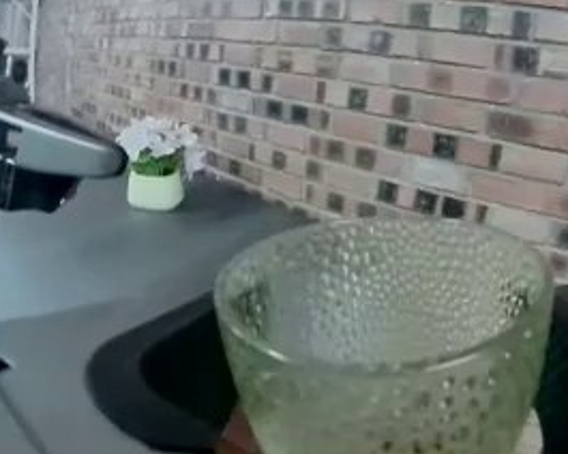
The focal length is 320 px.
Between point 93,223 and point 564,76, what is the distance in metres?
0.943

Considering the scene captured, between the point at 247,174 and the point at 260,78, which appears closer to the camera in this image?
the point at 260,78

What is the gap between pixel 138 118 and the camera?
1.193 m

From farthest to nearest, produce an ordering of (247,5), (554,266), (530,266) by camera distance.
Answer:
(247,5) → (554,266) → (530,266)

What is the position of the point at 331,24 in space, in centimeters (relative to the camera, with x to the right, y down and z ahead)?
(7.9, -41.3, 57.8)

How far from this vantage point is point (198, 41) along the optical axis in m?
0.855

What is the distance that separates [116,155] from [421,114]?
498 millimetres

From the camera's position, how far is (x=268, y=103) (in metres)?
0.756

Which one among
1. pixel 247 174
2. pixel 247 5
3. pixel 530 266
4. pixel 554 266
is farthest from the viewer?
pixel 247 174

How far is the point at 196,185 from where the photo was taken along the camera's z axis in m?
0.924

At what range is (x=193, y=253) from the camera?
2.096 feet

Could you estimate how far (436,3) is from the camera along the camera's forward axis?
0.430m

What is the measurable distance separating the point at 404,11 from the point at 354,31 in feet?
0.367

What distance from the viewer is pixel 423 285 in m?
0.108

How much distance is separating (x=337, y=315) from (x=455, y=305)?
0.041 m

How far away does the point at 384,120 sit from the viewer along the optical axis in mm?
583

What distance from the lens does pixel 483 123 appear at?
1.523 ft

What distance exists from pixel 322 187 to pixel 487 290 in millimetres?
655

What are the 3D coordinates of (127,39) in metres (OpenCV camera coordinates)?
(-0.650, -0.664, 1.122)

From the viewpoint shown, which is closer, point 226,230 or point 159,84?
point 226,230

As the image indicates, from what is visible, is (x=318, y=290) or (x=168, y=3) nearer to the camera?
(x=318, y=290)

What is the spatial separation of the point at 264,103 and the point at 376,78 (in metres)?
0.306

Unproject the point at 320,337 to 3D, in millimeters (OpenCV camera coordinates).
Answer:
(12, 41, 124)
